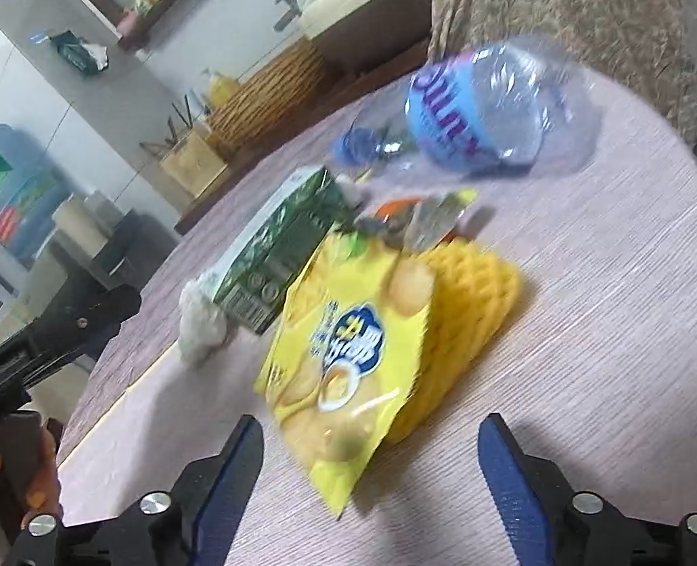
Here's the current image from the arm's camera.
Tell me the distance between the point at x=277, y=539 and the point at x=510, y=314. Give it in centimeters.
13.9
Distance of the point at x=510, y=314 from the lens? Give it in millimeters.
160
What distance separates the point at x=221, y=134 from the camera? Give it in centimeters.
95.7
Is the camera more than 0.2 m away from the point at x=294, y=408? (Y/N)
N.
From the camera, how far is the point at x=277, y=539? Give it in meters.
0.154
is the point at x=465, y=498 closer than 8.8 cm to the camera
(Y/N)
N.
